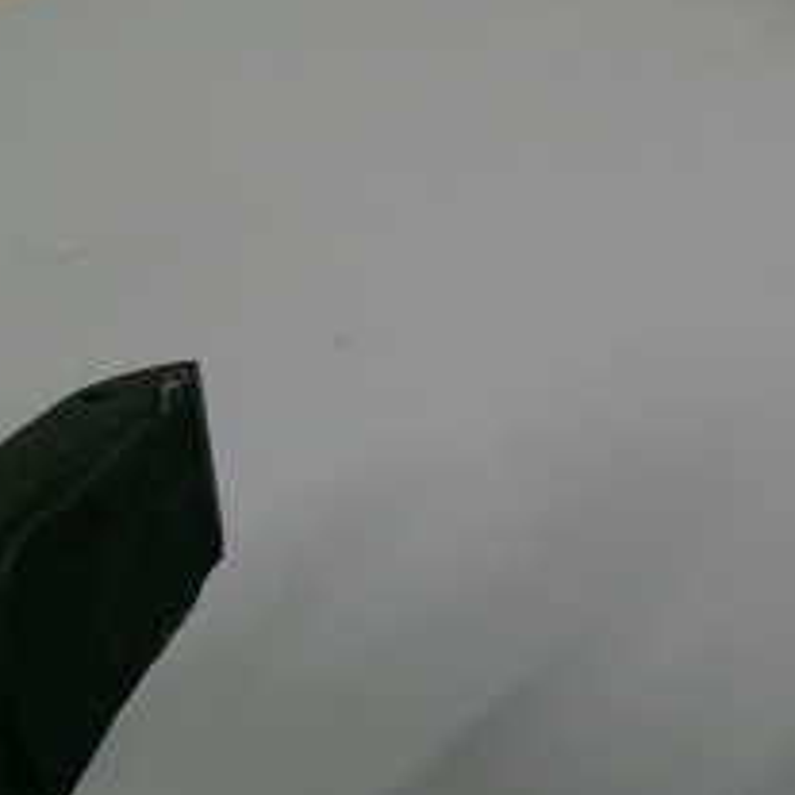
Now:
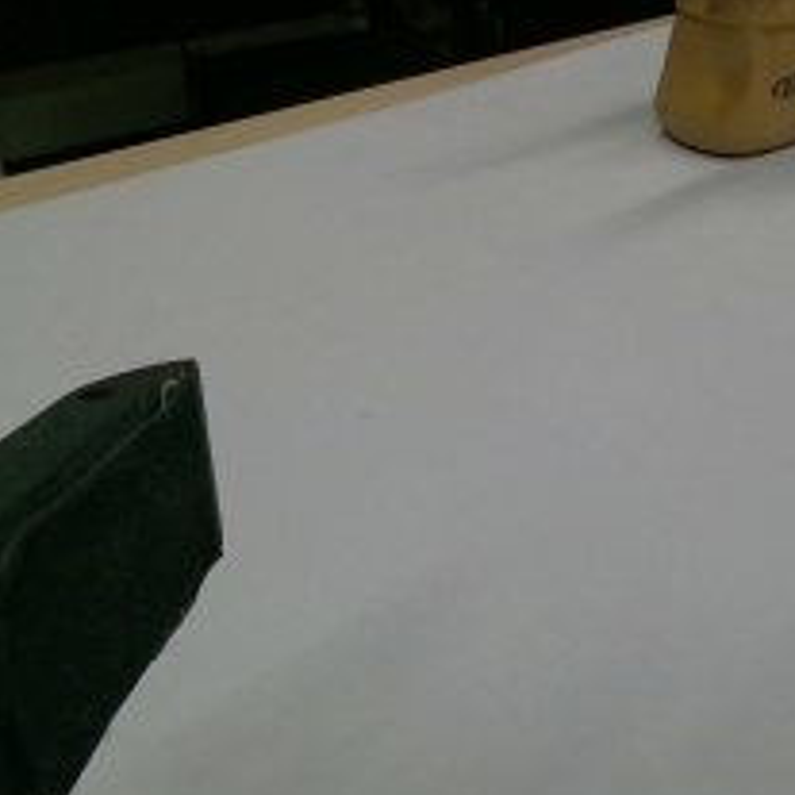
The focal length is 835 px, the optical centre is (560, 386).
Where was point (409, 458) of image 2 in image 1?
[399, 420]
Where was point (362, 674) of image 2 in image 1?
[335, 784]
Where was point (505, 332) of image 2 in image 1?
[528, 217]
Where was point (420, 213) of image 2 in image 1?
[415, 35]
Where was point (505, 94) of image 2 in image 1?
out of view
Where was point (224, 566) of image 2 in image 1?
hidden
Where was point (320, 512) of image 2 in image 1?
[278, 508]
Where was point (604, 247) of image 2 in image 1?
[658, 87]
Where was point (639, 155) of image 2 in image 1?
out of view
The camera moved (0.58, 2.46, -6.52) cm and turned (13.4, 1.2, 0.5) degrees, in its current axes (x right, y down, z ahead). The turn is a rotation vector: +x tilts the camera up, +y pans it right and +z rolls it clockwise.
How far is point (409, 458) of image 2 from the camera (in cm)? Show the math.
Match in image 1: (399, 420)
Lens distortion: small
Without the rotation = (399, 420) rotated by (-13.4, -1.2, -0.5) degrees = (375, 623)
Disparity in y = 623 − 458 = 165 px
Pixels from centre = 623 − 386 = 237 px
Depth = (focal length × move down − pixels from centre × move ahead) / disparity = (835 × 2.46 − 237 × (-6.52)) / 165 = (2054.1 − (-1545.24)) / 165 = 3599.34 / 165 = 21.8 cm
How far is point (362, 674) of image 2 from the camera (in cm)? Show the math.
Match in image 1: (335, 784)
Lens distortion: small
Without the rotation = (335, 784) rotated by (-13.4, -1.2, -0.5) degrees = (283, 1066)
Disparity in y = 1066 − 674 = 392 px
Pixels from centre = 1066 − 386 = 680 px
Depth = (focal length × move down − pixels from centre × move ahead) / disparity = (835 × 2.46 − 680 × (-6.52)) / 392 = (2054.1 − (-4433.6)) / 392 = 6487.7 / 392 = 16.6 cm
